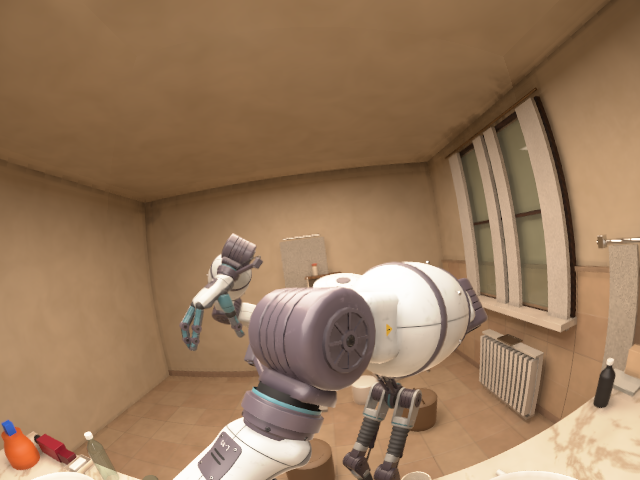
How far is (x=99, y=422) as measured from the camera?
1733mm

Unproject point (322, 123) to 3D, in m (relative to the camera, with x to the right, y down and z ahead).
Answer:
(0.021, -0.984, 2.151)

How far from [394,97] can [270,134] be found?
109.1cm

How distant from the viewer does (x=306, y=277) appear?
127.73 inches

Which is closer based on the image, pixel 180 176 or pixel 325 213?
pixel 180 176

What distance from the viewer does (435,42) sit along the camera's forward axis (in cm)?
114.7

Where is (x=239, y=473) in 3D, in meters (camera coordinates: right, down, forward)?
(-0.057, 0.164, 0.135)

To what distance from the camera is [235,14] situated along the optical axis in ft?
2.829

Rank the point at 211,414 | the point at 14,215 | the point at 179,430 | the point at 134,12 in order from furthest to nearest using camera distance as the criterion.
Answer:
the point at 211,414 > the point at 179,430 > the point at 14,215 > the point at 134,12

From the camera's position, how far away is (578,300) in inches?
46.54

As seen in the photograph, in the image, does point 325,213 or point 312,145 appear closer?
point 312,145

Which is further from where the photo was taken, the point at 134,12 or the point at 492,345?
the point at 492,345

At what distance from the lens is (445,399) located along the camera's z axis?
2173 mm

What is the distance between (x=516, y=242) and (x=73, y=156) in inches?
149.75

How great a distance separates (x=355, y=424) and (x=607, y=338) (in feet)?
7.000

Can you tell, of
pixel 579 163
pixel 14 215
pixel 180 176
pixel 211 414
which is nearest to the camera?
pixel 579 163

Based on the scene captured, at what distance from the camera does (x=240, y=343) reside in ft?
11.315

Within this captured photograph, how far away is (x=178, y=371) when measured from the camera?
11.182 feet

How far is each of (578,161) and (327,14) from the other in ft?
5.531

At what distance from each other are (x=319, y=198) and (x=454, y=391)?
2833 millimetres

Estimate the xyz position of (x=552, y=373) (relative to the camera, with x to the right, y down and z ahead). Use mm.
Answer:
(1788, 1027, 1361)

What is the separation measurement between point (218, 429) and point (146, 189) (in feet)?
9.666

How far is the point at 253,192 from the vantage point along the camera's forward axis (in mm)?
3540
